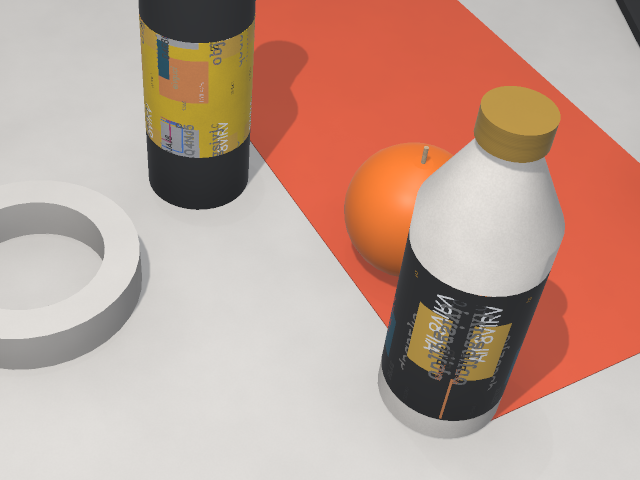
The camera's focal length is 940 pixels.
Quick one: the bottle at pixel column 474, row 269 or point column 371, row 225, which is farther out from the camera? point column 371, row 225
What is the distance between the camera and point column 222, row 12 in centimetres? 46.0
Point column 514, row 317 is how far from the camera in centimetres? 39.3
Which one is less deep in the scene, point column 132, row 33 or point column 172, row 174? point column 172, row 174
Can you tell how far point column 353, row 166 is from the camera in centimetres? 58.7
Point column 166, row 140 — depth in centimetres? 51.7
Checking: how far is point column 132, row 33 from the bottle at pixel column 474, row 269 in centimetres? 39.1
